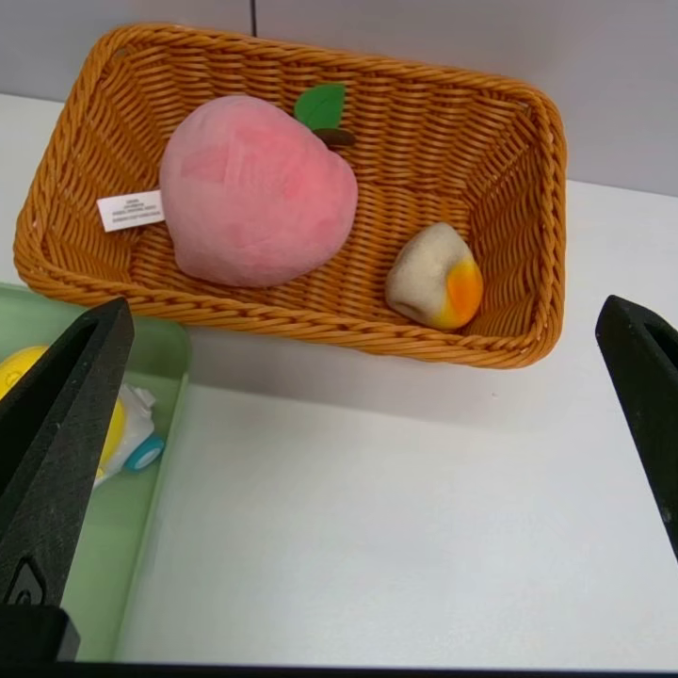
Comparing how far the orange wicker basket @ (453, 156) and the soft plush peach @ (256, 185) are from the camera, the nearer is the soft plush peach.
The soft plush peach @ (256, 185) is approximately 4.6 inches in width.
